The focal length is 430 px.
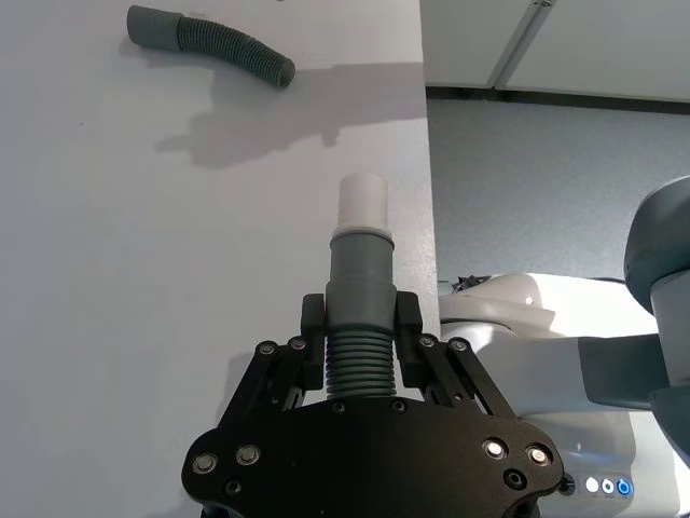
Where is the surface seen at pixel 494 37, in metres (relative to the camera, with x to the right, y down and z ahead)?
(0.363, -0.540, 1.017)

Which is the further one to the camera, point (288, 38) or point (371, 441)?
point (288, 38)

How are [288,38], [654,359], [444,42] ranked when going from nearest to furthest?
[288,38]
[654,359]
[444,42]

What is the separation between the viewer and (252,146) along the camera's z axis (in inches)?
13.04

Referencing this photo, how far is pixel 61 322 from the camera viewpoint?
238 mm

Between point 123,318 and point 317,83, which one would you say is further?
point 317,83

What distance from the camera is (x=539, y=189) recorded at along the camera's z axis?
119.7cm

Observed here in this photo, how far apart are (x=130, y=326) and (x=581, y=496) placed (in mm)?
775

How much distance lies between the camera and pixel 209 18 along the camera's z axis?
0.39 metres

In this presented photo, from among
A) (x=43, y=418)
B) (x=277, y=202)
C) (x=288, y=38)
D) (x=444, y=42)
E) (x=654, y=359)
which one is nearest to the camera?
(x=43, y=418)

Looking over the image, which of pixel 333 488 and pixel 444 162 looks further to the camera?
pixel 444 162

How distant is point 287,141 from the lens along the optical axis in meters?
0.34

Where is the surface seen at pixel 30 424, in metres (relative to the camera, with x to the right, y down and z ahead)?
(-0.161, 0.084, 0.216)

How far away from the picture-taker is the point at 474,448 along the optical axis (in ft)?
0.33

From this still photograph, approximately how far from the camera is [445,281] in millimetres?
1026

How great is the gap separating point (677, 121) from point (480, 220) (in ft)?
2.86

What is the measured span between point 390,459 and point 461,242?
104.8cm

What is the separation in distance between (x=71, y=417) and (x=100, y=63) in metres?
0.27

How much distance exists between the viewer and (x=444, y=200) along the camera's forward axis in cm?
113.6

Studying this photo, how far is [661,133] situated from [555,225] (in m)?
0.58

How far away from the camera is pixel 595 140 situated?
1.30m

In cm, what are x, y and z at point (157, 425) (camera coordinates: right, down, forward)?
(-10.2, 9.0, 23.1)

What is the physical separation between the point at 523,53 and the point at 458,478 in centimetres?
120.6
